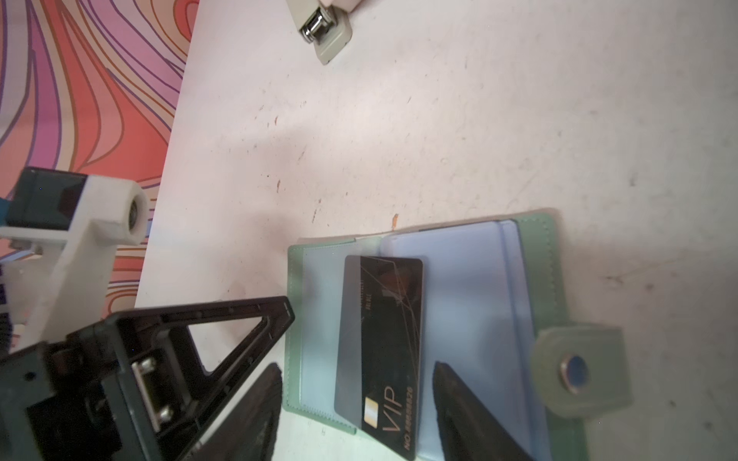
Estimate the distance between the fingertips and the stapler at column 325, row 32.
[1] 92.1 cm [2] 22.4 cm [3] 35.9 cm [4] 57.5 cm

2

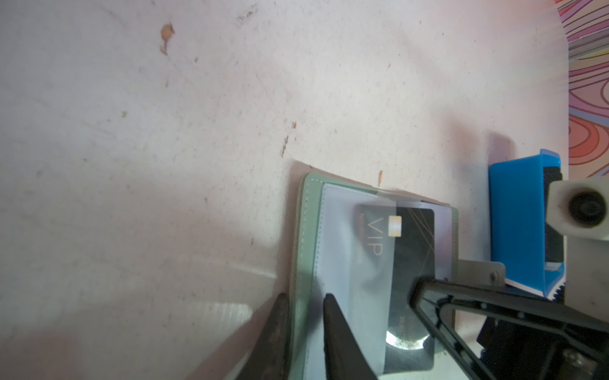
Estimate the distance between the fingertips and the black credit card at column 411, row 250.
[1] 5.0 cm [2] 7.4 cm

2

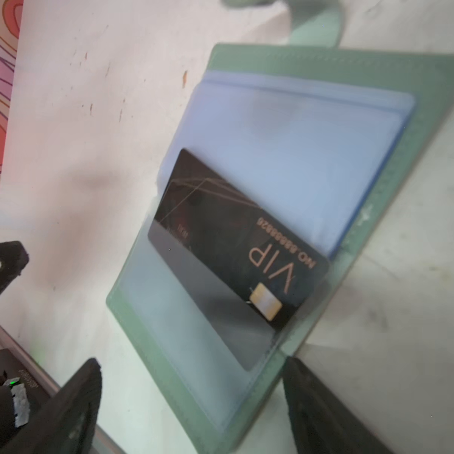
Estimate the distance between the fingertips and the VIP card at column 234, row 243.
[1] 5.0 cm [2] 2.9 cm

1

